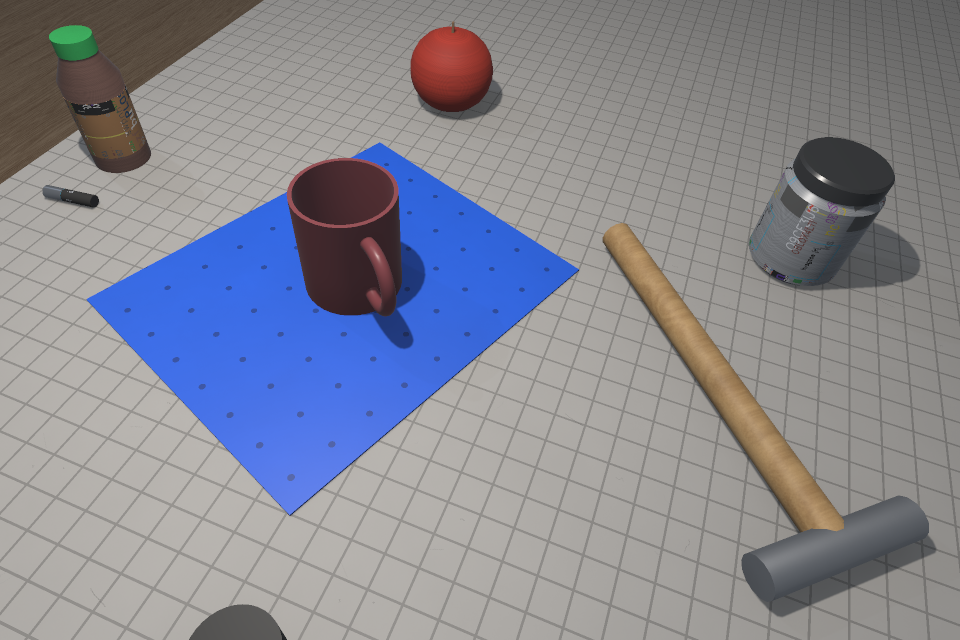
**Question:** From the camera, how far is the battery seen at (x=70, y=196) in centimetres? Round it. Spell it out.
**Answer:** Fifty-three centimetres

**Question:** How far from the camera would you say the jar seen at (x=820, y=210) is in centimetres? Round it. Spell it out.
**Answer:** Forty-seven centimetres

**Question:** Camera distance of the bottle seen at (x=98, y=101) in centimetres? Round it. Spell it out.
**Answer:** Fifty-two centimetres

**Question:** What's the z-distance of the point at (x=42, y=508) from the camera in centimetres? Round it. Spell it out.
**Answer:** Thirty-seven centimetres

